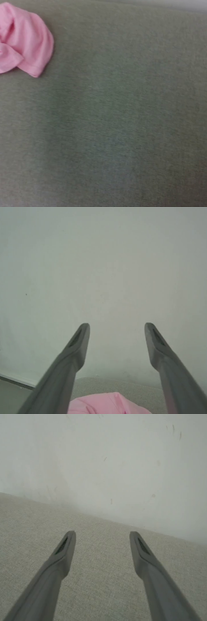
The point at (138, 278) or the garment at (108, 404): which one is nearer the camera?
Answer: the garment at (108, 404)
Camera distance of the point at (115, 310) in inches?
Answer: 17.6 in
Based on this photo, what's the distance between the garment at (108, 404) and the point at (89, 401) in inches?
Answer: 1.8 in
Can you measure the point at (41, 278) to the point at (37, 306) in inches?
Answer: 4.9 in
